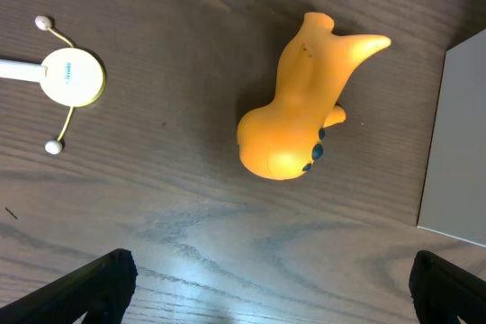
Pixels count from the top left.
hand lateral shift for the yellow toy @ (281, 129):
right 1.0 cm
lens-to-yellow toy @ (281, 129) distance:
21.6 cm
